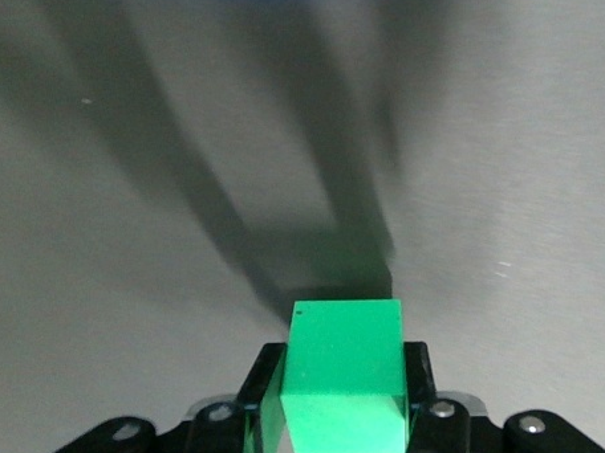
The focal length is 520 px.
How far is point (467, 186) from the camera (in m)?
0.144
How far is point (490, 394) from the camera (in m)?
0.207
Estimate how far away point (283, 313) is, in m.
0.177
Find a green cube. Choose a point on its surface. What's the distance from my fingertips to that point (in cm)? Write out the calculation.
Where the fingertips would meet: pixel (346, 394), depth ≈ 16.4 cm
Green cube: pixel (344, 375), depth ≈ 14.4 cm
Ahead = object depth − fingertip depth = 14.4 − 16.4 = -2.0 cm
Right of the fingertips ≈ 0.1 cm
Down from the fingertips ≈ -1.3 cm
Distance = √(ahead² + right² + down²) = √((-2.0)² + 0.1² + (-1.3)²) = 2.4 cm
